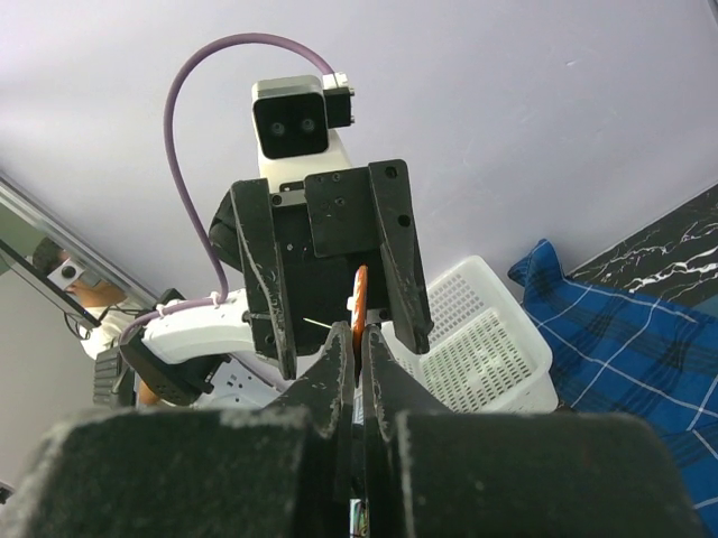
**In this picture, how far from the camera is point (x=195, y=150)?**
73.3 cm.

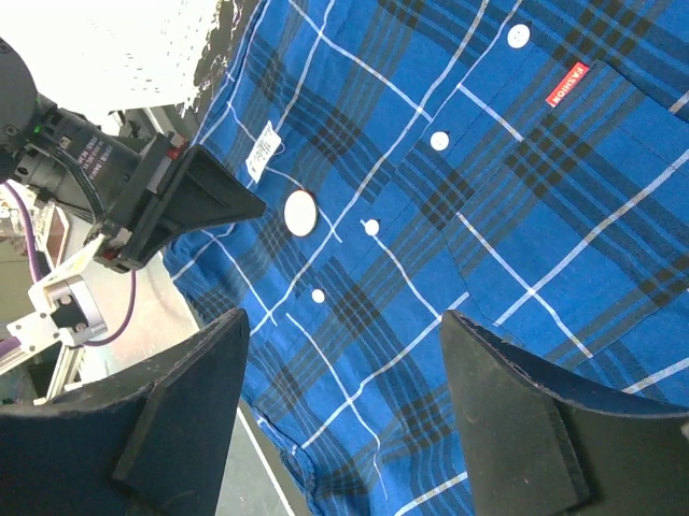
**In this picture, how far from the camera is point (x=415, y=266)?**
31.9 cm.

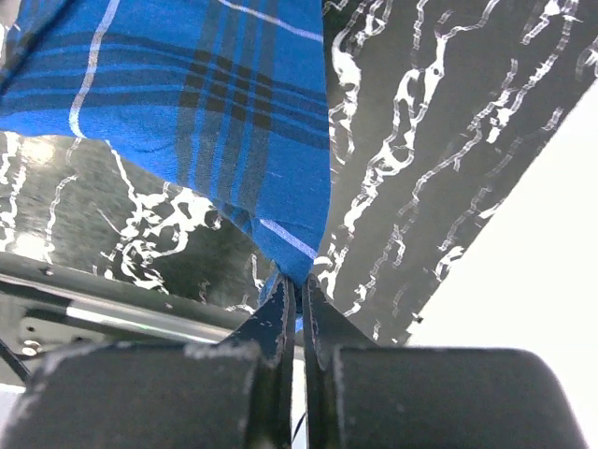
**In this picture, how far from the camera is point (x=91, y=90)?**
21.0 cm.

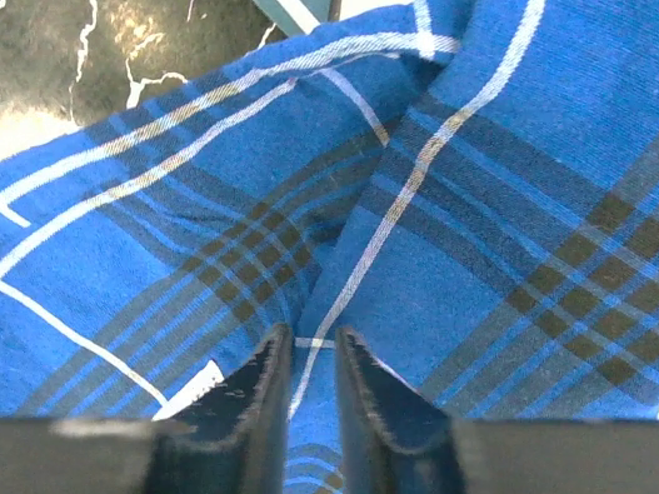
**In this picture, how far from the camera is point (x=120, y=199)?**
13.9 cm.

